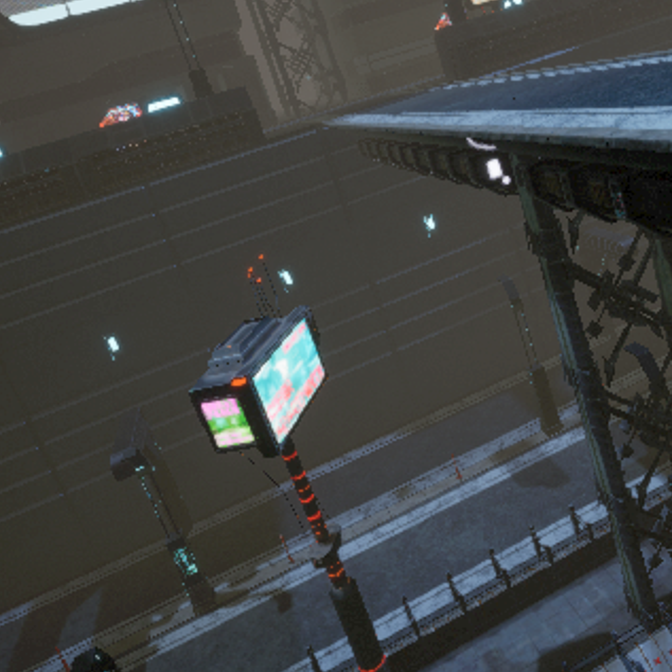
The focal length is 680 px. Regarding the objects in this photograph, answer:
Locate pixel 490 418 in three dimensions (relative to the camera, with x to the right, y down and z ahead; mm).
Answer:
(5898, 2929, 25628)

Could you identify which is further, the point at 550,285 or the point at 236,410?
the point at 550,285

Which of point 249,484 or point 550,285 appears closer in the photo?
point 550,285

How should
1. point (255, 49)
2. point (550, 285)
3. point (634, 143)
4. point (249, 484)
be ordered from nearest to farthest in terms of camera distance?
point (634, 143) → point (550, 285) → point (249, 484) → point (255, 49)

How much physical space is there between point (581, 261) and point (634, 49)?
902 centimetres

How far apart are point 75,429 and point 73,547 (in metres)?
4.29

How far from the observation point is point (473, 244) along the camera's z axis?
2573 centimetres

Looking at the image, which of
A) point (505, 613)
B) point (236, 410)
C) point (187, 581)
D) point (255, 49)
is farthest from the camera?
point (255, 49)

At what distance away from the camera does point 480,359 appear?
27469 mm

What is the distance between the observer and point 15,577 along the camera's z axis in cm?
2660

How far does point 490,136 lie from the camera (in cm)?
893

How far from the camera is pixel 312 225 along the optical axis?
2439 cm

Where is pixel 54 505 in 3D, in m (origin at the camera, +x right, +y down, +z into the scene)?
(-9.03, 5.24, 25.84)

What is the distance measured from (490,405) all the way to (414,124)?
618 inches

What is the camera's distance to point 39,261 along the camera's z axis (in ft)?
76.4

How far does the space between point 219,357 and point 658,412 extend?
8.83 m

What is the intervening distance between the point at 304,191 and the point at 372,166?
2644 millimetres

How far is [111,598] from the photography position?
81.9 feet

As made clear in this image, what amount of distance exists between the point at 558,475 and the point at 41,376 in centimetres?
1698

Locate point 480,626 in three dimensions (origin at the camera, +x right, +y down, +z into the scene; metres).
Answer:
(3.63, 6.80, 17.45)

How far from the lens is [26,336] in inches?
942

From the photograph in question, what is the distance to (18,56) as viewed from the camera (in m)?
30.7

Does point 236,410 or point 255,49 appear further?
point 255,49
